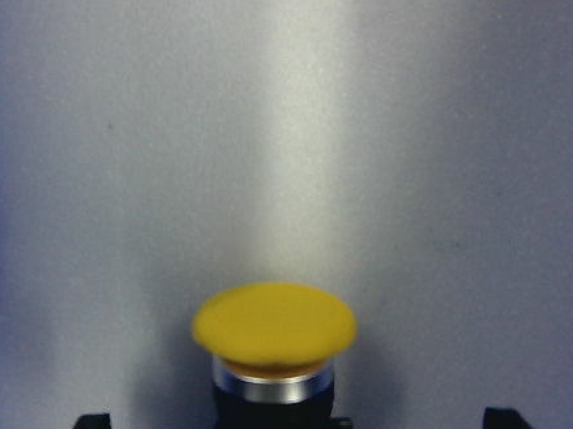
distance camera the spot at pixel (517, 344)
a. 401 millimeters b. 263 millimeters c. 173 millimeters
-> c
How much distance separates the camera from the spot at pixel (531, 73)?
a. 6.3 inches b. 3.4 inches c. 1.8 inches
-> a
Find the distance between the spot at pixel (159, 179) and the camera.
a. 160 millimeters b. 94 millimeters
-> a
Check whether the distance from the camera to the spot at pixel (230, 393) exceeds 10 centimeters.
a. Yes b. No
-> a
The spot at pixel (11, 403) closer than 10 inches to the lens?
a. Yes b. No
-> a
